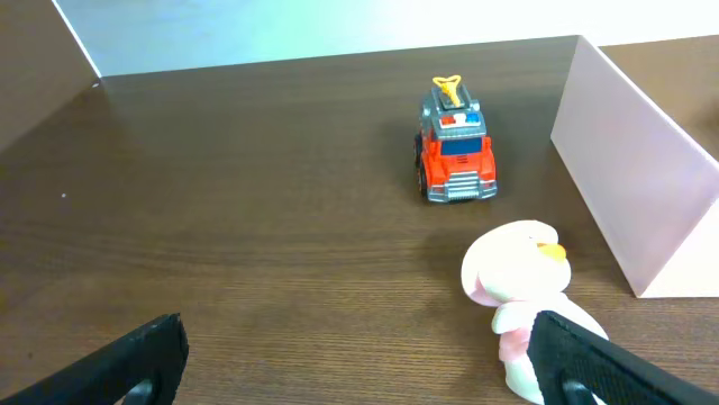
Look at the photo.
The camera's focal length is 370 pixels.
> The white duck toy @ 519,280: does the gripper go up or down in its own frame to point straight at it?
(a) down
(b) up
(a)
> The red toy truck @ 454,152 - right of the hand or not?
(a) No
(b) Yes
(b)
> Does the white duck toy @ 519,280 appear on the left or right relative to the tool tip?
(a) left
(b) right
(b)
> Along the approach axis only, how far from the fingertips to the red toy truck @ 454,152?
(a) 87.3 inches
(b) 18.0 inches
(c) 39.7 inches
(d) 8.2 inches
(d)
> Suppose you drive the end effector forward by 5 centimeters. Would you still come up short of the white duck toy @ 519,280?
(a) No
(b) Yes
(b)
